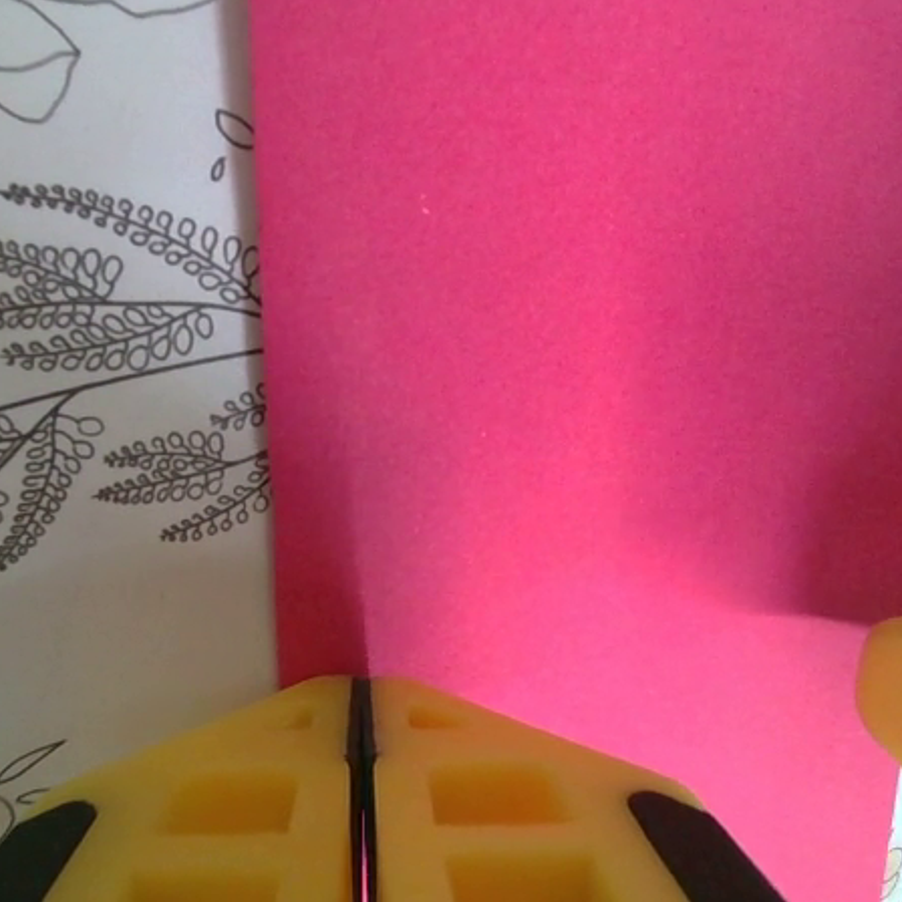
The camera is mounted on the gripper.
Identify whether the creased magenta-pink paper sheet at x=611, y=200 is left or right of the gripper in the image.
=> right
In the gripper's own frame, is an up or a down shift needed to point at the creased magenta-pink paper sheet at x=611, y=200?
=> up
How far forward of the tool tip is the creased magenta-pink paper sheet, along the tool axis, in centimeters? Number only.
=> 2.3
